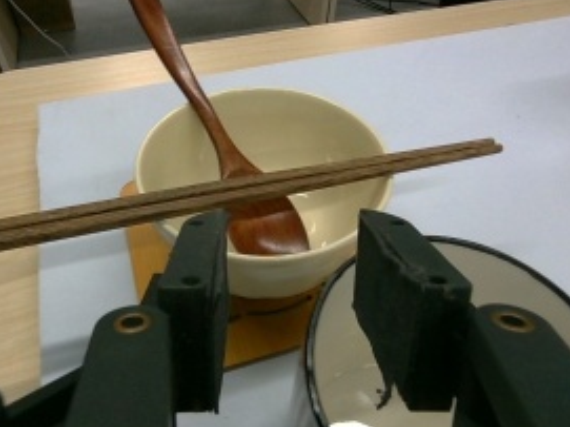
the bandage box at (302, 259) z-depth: Not visible
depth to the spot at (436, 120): 363 mm
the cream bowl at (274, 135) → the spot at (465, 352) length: 212 mm
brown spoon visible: YES
